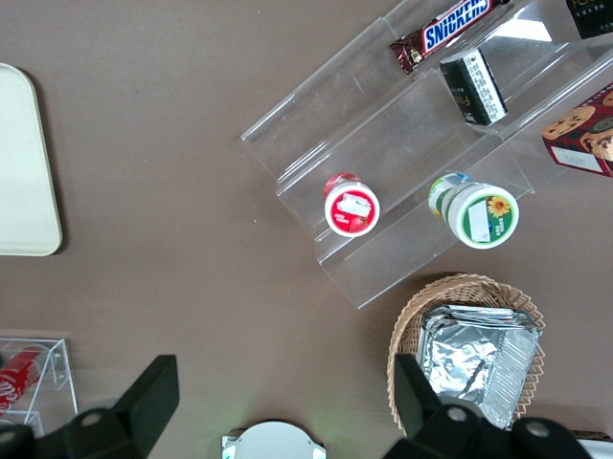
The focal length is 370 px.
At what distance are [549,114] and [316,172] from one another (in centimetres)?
24.9

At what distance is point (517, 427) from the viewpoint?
0.10m

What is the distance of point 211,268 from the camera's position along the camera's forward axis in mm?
572

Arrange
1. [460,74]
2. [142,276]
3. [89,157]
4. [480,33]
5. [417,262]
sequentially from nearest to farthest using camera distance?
[460,74], [417,262], [480,33], [89,157], [142,276]

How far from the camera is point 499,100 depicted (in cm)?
36.6

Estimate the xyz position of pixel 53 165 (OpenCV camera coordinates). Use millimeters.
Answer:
(-366, -91, 519)

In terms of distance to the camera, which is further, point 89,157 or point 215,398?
point 215,398

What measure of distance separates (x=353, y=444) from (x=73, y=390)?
51.2 centimetres

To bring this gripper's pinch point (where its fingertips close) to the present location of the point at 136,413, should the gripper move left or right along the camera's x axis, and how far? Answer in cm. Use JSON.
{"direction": "left", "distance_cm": 4.0}

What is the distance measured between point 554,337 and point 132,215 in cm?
70.9

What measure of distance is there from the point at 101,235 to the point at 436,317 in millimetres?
507

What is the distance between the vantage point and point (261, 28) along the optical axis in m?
0.47

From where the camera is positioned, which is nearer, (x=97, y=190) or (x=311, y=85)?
(x=311, y=85)

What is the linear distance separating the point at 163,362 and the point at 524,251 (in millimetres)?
585

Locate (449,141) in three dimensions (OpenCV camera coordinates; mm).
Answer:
(194, -124, 513)

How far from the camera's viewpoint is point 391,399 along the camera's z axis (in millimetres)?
574

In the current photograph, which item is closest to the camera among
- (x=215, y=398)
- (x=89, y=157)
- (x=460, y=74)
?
(x=460, y=74)

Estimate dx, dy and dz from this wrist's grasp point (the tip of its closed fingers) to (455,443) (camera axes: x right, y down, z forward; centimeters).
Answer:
(4.4, -0.3, -6.9)

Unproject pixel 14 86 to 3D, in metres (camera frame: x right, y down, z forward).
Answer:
(-0.392, -0.190, 0.484)

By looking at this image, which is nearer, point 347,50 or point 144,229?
point 347,50

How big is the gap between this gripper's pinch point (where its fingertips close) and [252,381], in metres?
0.54

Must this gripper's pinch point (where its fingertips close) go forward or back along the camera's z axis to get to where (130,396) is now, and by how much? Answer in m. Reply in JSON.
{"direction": "back", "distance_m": 0.047}

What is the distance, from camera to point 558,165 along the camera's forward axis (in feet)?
1.25

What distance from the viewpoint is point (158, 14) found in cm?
46.2

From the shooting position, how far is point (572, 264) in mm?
578

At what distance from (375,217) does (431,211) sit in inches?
2.70

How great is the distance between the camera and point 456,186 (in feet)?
1.11
